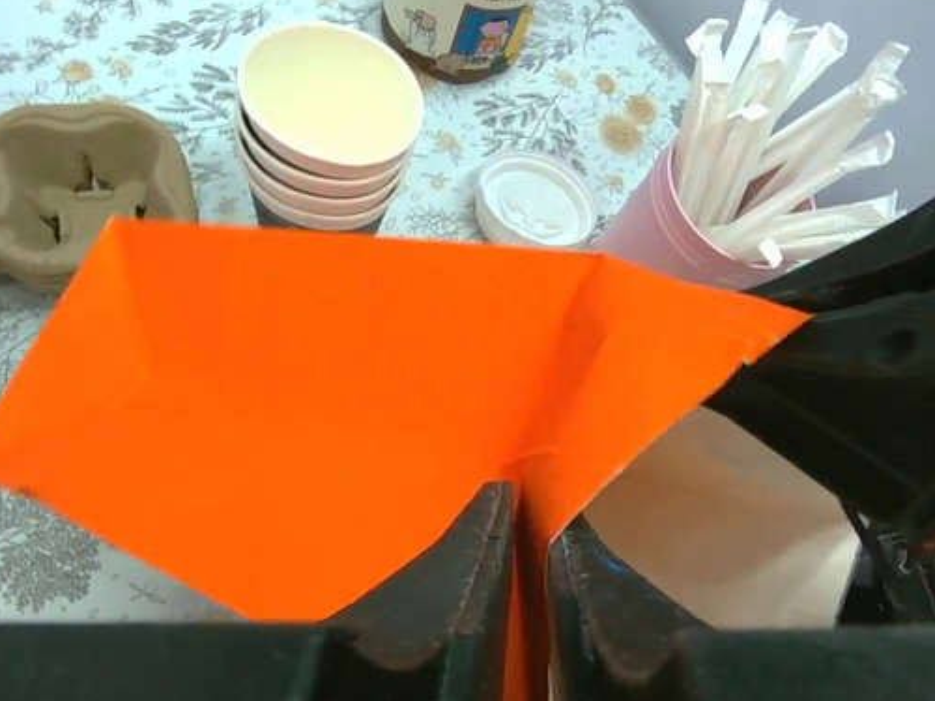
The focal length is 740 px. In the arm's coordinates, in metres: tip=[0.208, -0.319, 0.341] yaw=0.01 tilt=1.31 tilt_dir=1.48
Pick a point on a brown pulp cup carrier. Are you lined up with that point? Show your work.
Brown pulp cup carrier: at (43, 176)
Spot straight below the gripper: (526, 504)
Gap right in the image: about -0.203 m
Gap up in the image: about 0.251 m
Image right, in the arm's axes = (cos(yaw), sin(yaw)) = (cos(0.01), sin(0.01)) = (1.000, 0.010)
Image up, in the arm's axes = (-sin(yaw), cos(yaw)) = (-0.010, 1.000)
Move = gap right * image right + gap up * image up = -0.203 * (1.000, 0.010) + 0.251 * (-0.010, 1.000) = (-0.206, 0.249) m
New position = tip + move = (0.208, -0.319) + (-0.206, 0.249) = (0.002, -0.070) m
Length of the move = sqrt((-0.206)^2 + 0.249^2) = 0.323 m
Lined up (within 0.02 m)? 0.323 >= 0.02, so no
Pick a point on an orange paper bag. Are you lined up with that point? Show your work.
Orange paper bag: at (268, 410)
Spot straight below the gripper: (526, 504)
Gap right in the image: about -0.054 m
Gap up in the image: about 0.053 m
Image right, in the arm's axes = (cos(yaw), sin(yaw)) = (cos(0.01), sin(0.01)) = (1.000, 0.010)
Image up, in the arm's axes = (-sin(yaw), cos(yaw)) = (-0.010, 1.000)
Move = gap right * image right + gap up * image up = -0.054 * (1.000, 0.010) + 0.053 * (-0.010, 1.000) = (-0.055, 0.052) m
New position = tip + move = (0.208, -0.319) + (-0.055, 0.052) = (0.153, -0.267) m
Length of the move = sqrt((-0.055)^2 + 0.052^2) = 0.076 m
Lined up (within 0.02 m)? 0.076 >= 0.02, so no
